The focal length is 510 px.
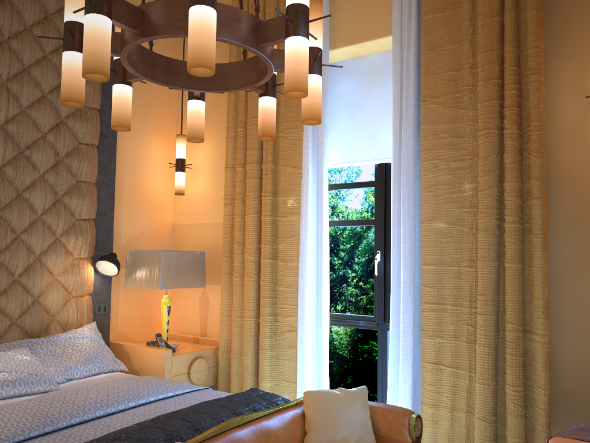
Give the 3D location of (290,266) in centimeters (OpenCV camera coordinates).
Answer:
(-3, 26, 388)

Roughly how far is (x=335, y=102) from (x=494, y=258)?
6.16 ft

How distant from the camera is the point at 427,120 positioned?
3.36 metres

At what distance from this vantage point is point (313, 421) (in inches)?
101

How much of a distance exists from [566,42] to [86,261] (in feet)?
11.9

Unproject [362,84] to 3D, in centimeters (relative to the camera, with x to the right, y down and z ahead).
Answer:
(53, -117, 405)

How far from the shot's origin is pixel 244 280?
4.02 metres

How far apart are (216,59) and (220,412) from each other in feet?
10.7

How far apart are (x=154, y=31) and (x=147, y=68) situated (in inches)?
17.4

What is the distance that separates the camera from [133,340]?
4397mm

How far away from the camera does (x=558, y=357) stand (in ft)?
9.85

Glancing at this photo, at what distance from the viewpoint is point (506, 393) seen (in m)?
2.95

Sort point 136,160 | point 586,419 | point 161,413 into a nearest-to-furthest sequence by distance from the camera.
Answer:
point 161,413 → point 586,419 → point 136,160

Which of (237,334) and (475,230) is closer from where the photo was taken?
(475,230)

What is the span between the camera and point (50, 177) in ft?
12.1

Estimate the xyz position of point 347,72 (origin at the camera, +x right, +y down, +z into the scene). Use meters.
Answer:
(0.43, -1.29, 4.13)

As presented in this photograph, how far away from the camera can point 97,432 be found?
235 centimetres

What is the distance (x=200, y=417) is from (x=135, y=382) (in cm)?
90

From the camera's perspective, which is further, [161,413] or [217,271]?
[217,271]

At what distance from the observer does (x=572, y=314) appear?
2974mm

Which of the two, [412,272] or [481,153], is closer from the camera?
[481,153]

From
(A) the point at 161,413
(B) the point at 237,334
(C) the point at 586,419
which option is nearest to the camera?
(A) the point at 161,413

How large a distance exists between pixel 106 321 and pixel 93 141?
1.43 metres
